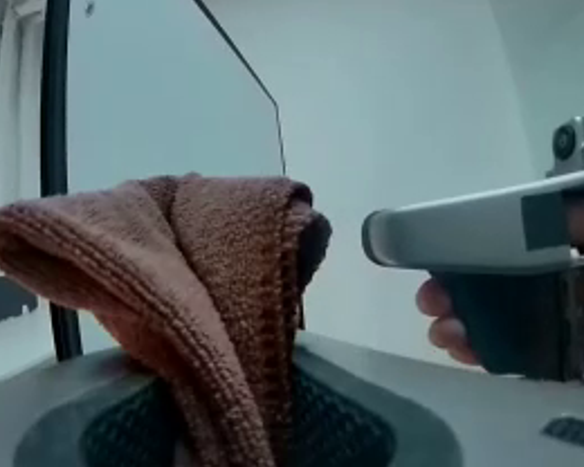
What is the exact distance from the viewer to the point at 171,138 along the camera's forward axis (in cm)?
45.0

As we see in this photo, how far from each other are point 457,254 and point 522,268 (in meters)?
0.025

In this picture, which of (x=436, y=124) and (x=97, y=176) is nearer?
(x=97, y=176)

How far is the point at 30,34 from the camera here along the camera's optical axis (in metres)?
1.576

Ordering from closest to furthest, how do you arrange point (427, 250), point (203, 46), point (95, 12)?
point (427, 250) → point (95, 12) → point (203, 46)

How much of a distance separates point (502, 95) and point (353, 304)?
1.382 m

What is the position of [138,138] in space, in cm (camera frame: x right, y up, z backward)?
(-18.2, 11.1, -36.3)

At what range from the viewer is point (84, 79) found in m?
0.262

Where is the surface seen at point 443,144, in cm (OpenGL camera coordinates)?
(81.1, 44.1, -172.8)

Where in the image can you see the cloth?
[207,360]

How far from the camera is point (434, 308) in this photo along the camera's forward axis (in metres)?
0.165

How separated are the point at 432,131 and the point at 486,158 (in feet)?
1.057

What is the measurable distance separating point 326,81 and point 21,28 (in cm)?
204.6

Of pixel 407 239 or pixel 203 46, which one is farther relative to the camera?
pixel 203 46

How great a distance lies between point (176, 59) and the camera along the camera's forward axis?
46.6 cm

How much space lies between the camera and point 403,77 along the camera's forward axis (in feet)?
5.631

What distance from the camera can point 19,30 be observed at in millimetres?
1500

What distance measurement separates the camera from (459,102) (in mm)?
1695
